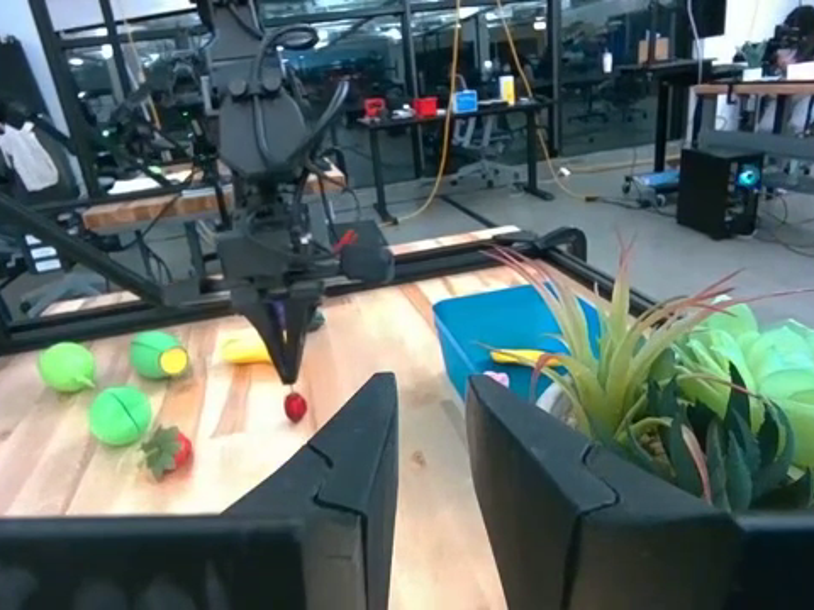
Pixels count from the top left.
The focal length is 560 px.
Can I get the width of the small red strawberry at (167,449), in millimeters? -> 35 mm
